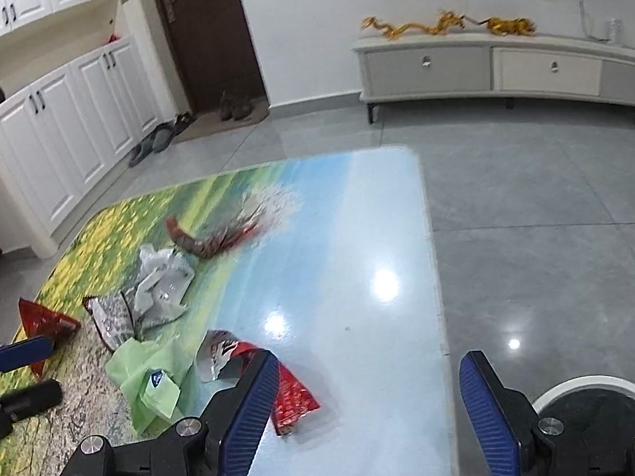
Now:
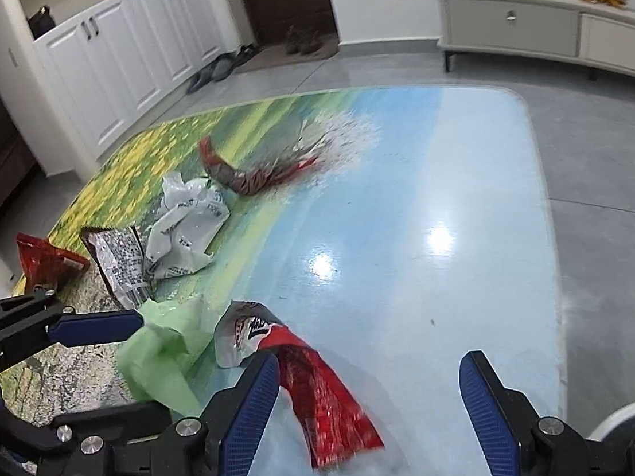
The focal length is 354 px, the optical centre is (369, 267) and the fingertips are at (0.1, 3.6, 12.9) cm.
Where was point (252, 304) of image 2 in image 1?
[222, 332]
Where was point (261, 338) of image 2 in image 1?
[231, 352]
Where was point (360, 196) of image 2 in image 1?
[292, 250]
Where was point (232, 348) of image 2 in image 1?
[210, 366]
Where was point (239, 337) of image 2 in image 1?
[215, 356]
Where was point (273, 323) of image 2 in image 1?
[239, 341]
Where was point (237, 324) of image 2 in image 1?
[212, 348]
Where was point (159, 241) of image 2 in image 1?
[144, 298]
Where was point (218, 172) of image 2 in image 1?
[183, 242]
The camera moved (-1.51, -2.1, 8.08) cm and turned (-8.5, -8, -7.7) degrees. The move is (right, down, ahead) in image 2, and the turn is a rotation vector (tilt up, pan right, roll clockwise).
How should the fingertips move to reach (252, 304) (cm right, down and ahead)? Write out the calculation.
Match in image 1: (222, 332)
Lens distortion: too large to triangulate
Depth ≈ 17.8 cm
Right of the camera ≈ -6.2 cm
Down from the camera ≈ 1.9 cm
From the fingertips = (right, down, depth) − fingertips = (-6.2, 1.9, 17.8) − (0.1, 3.6, 12.9) = (-6.3, -1.7, 4.9) cm
Between the fingers? no
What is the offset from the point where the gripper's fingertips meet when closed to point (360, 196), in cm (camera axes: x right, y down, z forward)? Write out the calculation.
Match in image 1: (292, 250)
Lens distortion: too large to triangulate
Depth ≈ 25.0 cm
Right of the camera = (x − centre x) × depth / focal length = (360 − 369) × 25.0 / 354 = -0.6 cm
Down from the camera = (y − centre y) × depth / focal length = (196 − 267) × 25.0 / 354 = -5.0 cm
From the fingertips = (right, down, depth) − fingertips = (-0.6, -5.0, 25.0) − (0.1, 3.6, 12.9) = (-0.7, -8.6, 12.1) cm
Between the fingers? no
